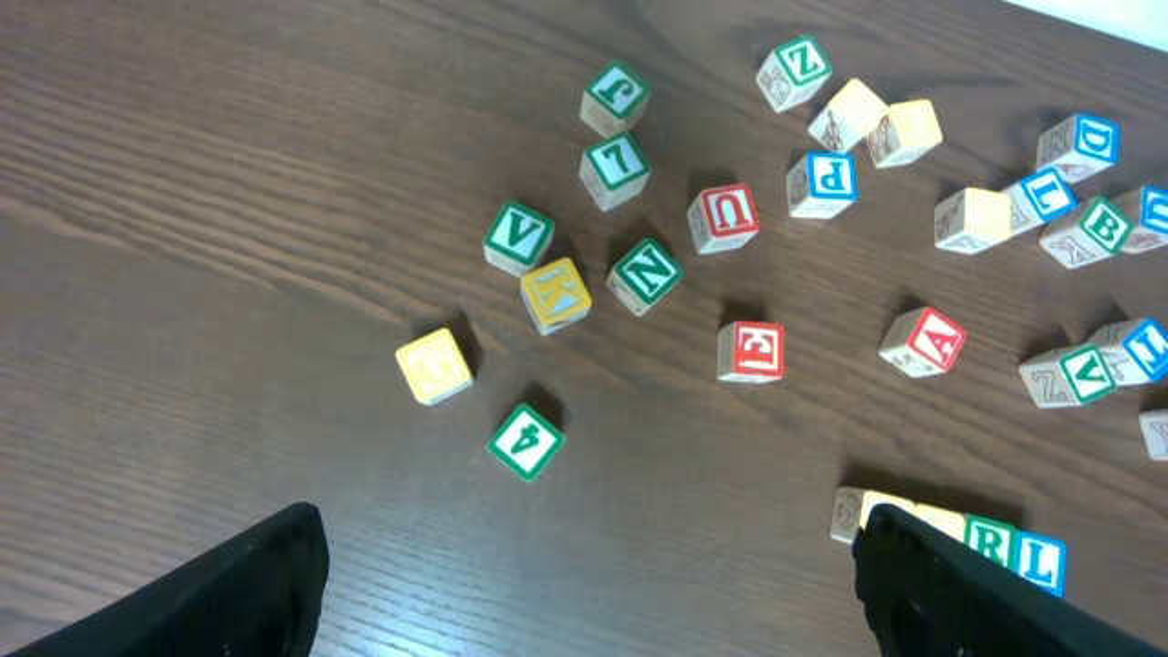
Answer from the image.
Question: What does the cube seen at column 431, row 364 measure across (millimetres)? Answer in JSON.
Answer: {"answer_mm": 29}

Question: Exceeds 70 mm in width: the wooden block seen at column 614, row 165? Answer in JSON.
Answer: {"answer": false}

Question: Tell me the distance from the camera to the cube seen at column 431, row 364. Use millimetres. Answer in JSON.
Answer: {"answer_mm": 308}

